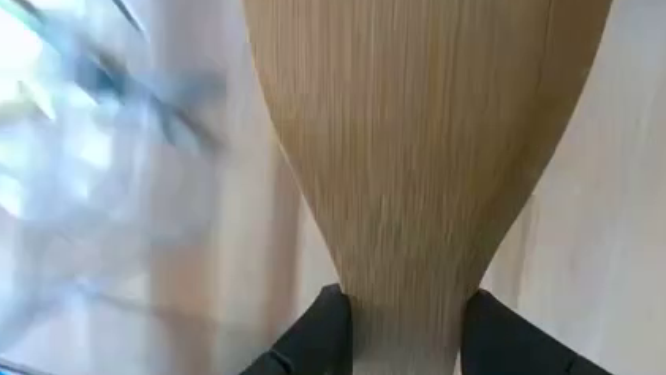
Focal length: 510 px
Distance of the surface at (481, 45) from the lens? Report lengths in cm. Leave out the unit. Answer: 7.6
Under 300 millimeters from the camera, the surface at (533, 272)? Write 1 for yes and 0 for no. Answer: 1
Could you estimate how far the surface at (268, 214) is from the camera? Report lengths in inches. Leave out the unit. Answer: 9.2
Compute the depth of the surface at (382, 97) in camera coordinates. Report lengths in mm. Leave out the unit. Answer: 81
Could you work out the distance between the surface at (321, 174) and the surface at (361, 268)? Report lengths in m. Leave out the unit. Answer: 0.019
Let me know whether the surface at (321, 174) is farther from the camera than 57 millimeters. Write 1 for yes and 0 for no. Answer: 1
